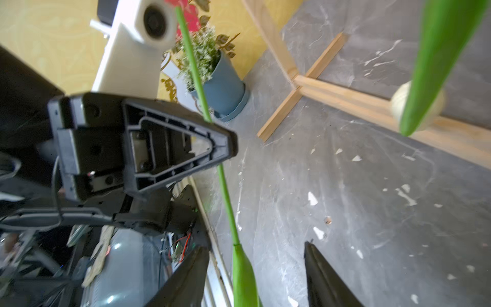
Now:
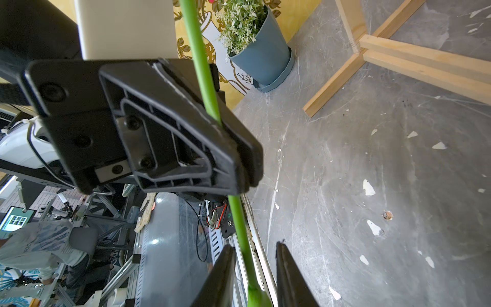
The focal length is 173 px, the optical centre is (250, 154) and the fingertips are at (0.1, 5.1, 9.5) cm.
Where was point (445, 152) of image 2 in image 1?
[361, 163]
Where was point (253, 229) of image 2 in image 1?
[217, 255]
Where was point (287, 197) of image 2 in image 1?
[248, 217]
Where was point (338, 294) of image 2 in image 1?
[296, 302]
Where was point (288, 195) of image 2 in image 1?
[249, 215]
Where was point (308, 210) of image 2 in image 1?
[266, 226]
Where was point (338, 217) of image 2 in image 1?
[291, 229]
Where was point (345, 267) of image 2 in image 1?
[300, 274]
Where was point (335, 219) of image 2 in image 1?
[289, 231]
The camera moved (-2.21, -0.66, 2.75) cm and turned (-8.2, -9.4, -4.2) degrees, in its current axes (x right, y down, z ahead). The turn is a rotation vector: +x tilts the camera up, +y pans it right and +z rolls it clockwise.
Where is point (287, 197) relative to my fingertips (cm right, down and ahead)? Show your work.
Match in image 1: (248, 217)
Lens distortion: small
With the camera's turn undone = (248, 217) rotated by (8.2, 9.4, 4.2) degrees = (273, 191)
Parallax in x = 273 − 287 = -14 px
Pixels from centre = 273 − 250 = 23 px
Depth = (focal length × move right − pixels from centre × move ahead) / parallax = (173 × (-2.21) − 23 × 2.75) / (-14) = (-382.33 − 63.25) / (-14) = -445.58 / (-14) = 31.8 cm
Right of the camera ≈ 6.7 cm
Down from the camera ≈ 7.4 cm
Offset = (right, down, depth) − fingertips = (6.7, 7.4, 31.8) − (0.1, 5.1, 9.5) = (6.6, 2.3, 22.3) cm
Is that point where the fingertips would close? no
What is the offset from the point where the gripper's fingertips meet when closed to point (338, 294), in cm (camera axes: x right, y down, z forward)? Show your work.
Match in image 1: (296, 302)
Lens distortion: small
With the camera's turn undone = (296, 302) rotated by (8.2, 9.4, 4.2) degrees = (312, 273)
Parallax in x = 312 − 338 = -26 px
Pixels from centre = 312 − 250 = 62 px
Depth = (focal length × move right − pixels from centre × move ahead) / parallax = (173 × (-2.21) − 62 × 2.75) / (-26) = (-382.33 − 170.5) / (-26) = -552.83 / (-26) = 21.3 cm
Right of the camera ≈ 10.9 cm
Down from the camera ≈ 16.2 cm
Offset = (right, down, depth) − fingertips = (10.9, 16.2, 21.3) − (0.1, 5.1, 9.5) = (10.8, 11.1, 11.8) cm
Is that point where the fingertips would close? no
